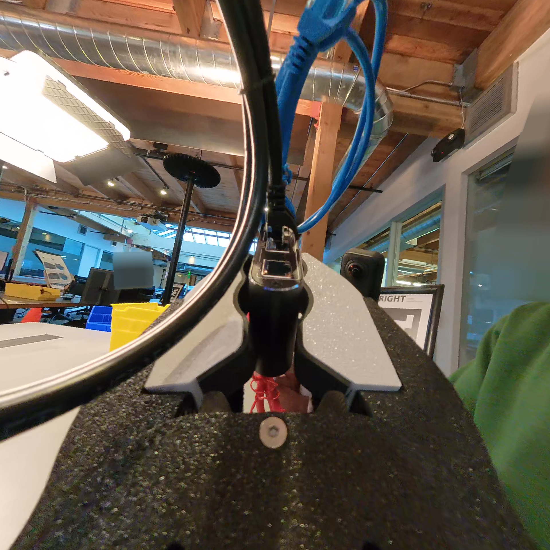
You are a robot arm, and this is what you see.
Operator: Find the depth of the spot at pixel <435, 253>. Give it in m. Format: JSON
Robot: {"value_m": 4.644}
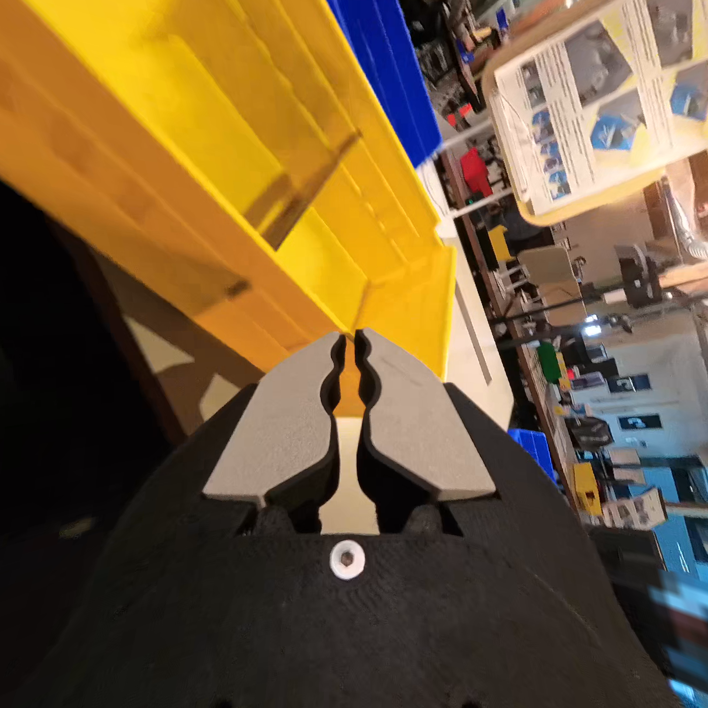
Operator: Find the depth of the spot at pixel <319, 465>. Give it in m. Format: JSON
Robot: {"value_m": 0.070}
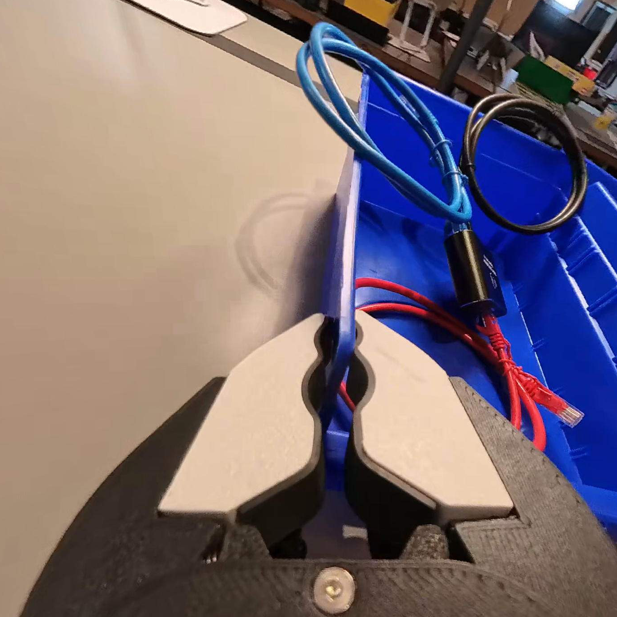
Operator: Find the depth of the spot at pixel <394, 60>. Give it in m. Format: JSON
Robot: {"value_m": 1.479}
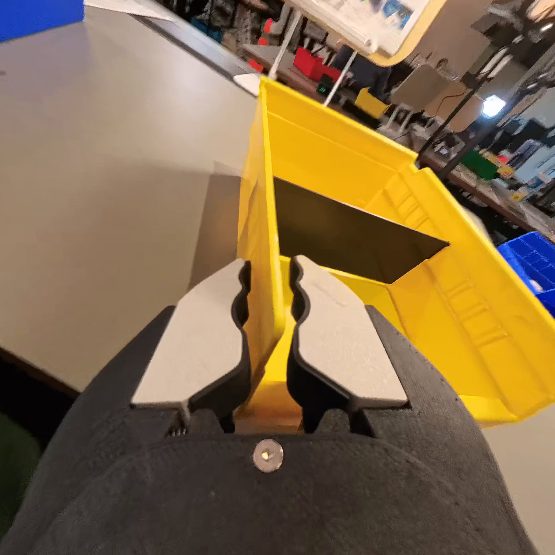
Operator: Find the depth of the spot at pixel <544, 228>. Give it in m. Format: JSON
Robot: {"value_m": 1.724}
